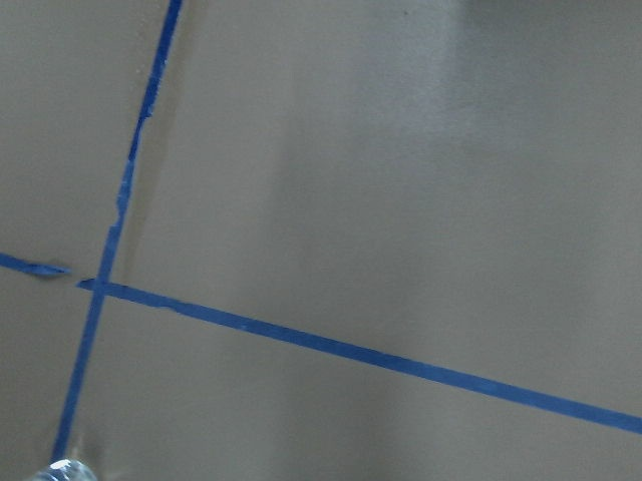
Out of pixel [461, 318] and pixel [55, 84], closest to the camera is pixel [461, 318].
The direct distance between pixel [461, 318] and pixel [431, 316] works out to 2.0 centimetres.
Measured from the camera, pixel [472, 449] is 30.5 centimetres away.
